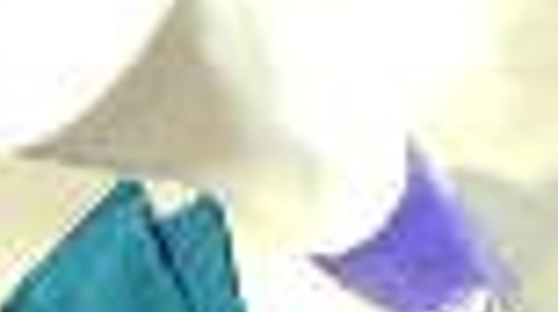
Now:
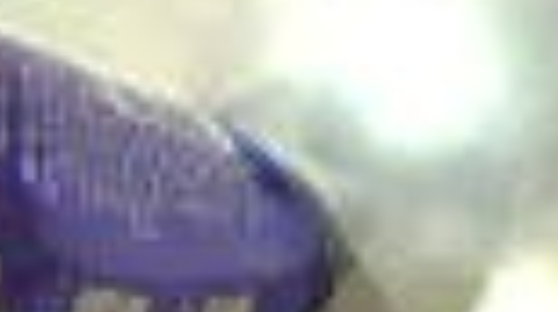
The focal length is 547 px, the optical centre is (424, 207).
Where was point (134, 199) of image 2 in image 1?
[494, 264]
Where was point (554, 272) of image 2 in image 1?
out of view
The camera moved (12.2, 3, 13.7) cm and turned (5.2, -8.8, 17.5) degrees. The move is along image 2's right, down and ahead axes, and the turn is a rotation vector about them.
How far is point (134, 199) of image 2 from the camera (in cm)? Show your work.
Same point in image 1: (494, 264)
Lens distortion: too large to triangulate
Estimated depth ≈ 8.5 cm
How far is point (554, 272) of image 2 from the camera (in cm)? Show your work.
Same point in image 1: out of view, so can't triangulate
Estimated depth ≈ 10.8 cm
